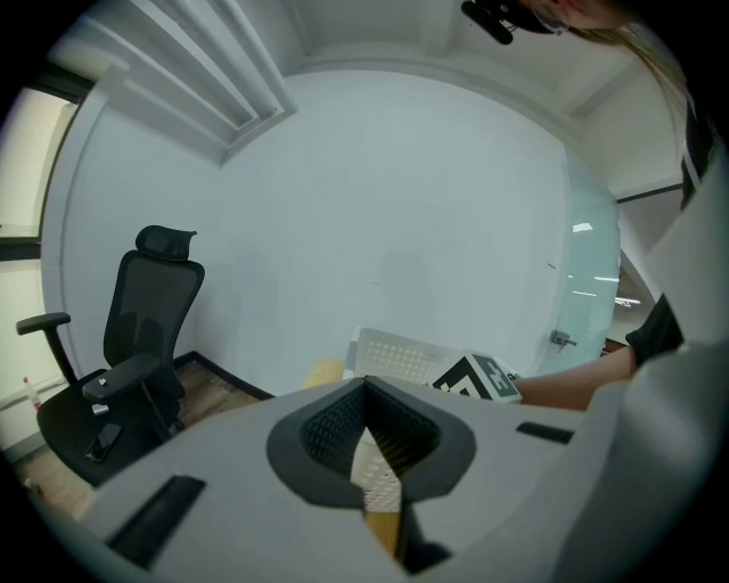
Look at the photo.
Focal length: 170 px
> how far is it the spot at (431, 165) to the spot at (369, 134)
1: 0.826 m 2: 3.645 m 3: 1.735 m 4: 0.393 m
4
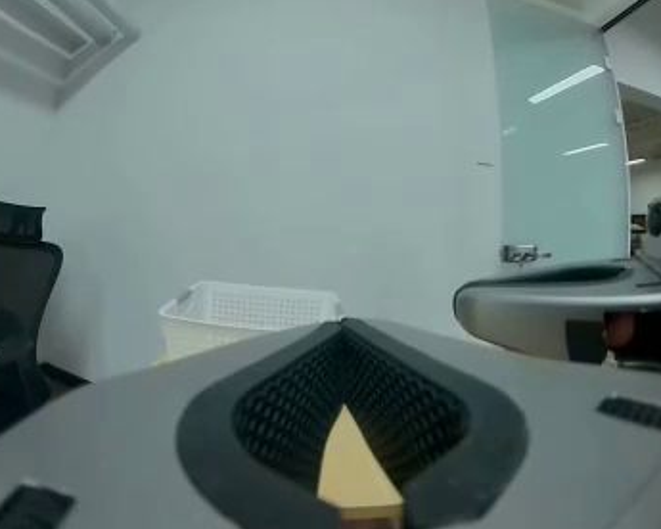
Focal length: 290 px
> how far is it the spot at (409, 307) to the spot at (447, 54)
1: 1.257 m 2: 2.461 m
1
